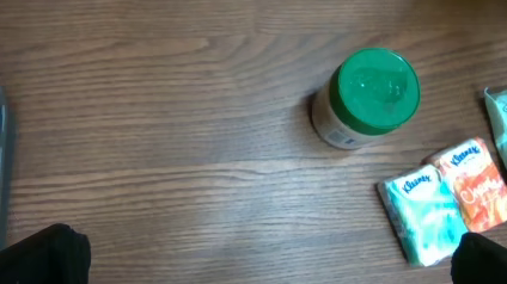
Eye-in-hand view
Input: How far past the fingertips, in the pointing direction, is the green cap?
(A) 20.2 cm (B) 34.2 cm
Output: A
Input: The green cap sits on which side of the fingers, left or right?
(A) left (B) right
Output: B
